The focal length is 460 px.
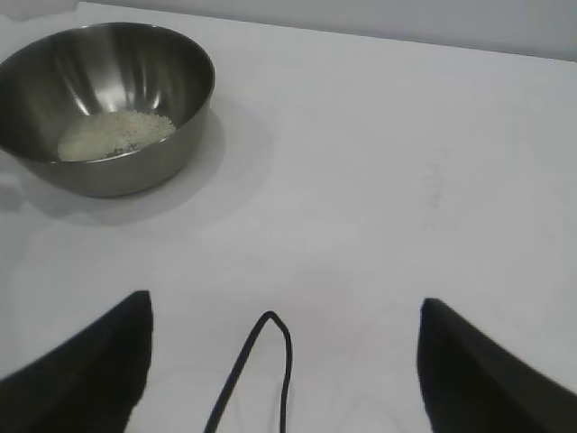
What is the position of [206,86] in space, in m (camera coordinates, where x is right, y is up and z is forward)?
(-0.064, 0.091, 0.350)

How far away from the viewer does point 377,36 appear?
55.5 cm

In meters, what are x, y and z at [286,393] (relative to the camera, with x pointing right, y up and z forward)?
(-0.003, -0.104, 0.258)

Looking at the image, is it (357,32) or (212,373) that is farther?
(357,32)

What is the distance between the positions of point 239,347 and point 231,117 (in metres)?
0.216

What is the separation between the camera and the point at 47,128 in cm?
37.0

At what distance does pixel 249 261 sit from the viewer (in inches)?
12.47

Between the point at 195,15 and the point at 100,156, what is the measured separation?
283 mm

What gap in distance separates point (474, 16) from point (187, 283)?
1.412ft

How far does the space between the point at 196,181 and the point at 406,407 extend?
0.714 ft

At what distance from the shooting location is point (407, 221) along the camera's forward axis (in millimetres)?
345

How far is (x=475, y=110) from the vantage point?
0.435 meters

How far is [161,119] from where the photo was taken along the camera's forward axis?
402mm

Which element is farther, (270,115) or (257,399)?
(270,115)

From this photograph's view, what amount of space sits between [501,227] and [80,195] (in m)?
0.314

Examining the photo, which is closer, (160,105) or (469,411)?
(469,411)

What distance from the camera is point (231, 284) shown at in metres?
0.305

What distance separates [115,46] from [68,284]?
0.207 meters

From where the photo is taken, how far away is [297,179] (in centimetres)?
36.9

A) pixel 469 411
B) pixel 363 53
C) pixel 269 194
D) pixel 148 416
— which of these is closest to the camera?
pixel 469 411

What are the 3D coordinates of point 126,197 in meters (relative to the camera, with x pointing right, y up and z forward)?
(-0.125, 0.007, 0.351)

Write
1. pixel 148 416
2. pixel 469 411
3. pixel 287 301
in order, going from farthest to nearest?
pixel 287 301
pixel 148 416
pixel 469 411

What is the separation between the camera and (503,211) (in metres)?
0.355
